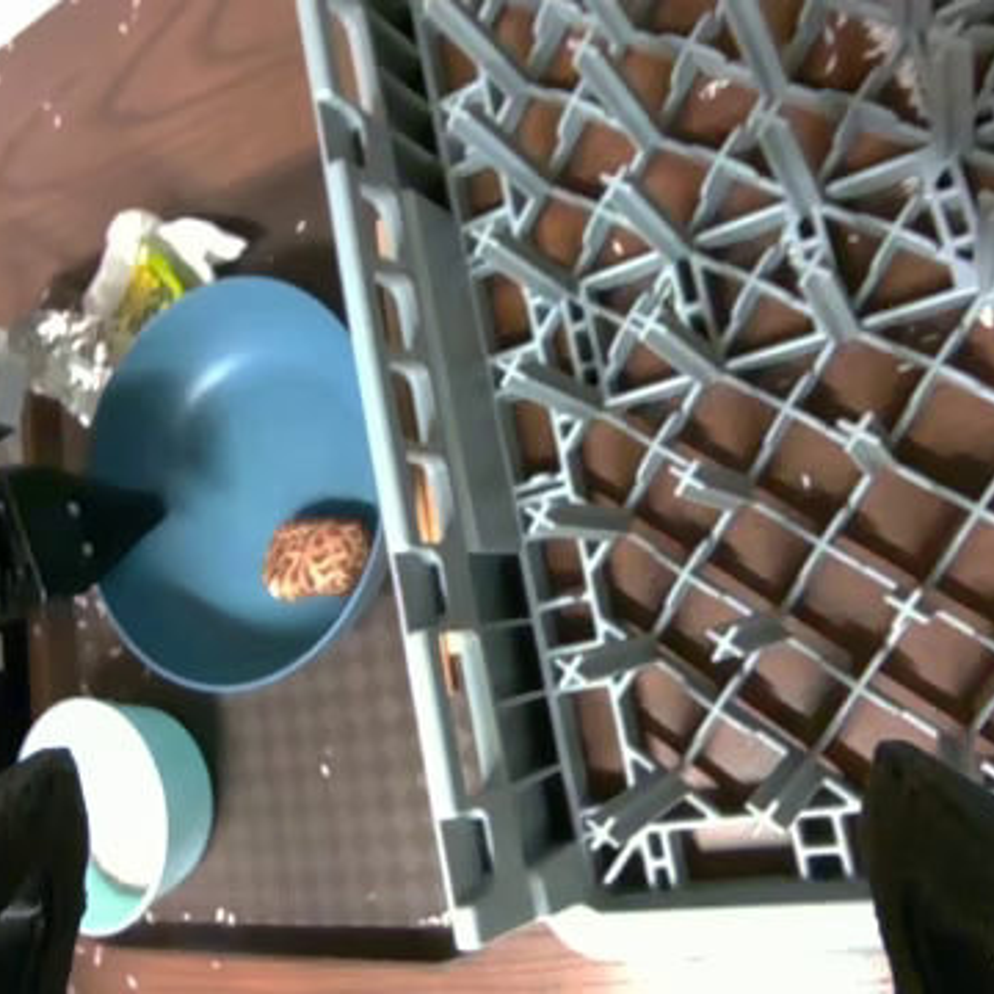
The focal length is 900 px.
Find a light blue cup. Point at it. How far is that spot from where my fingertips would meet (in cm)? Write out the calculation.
Where the fingertips would meet: pixel (484, 821), depth ≈ 9.5 cm
Light blue cup: pixel (128, 744), depth ≈ 46.9 cm
Ahead = object depth − fingertip depth = 46.9 − 9.5 = 37.4 cm
Right of the fingertips ≈ -18.8 cm
Down from the fingertips ≈ 9.7 cm
Total distance = √(ahead² + right² + down²) = √(37.4² + (-18.8)² + 9.7²) = 43.0 cm
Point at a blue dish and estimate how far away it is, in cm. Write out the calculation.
Location: (227, 415)
Opposite edges: (201, 287), (258, 687)
Size in the image = √((258 − 201)² + (687 − 287)²) = 404 px
Actual size ≈ 20.4 cm
Depth = focal length × actual size / size in the image = 900 × 20.4 / 404 = 45.4 cm
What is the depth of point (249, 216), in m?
0.507
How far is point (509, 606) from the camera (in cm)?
38.5
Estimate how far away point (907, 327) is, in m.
0.335
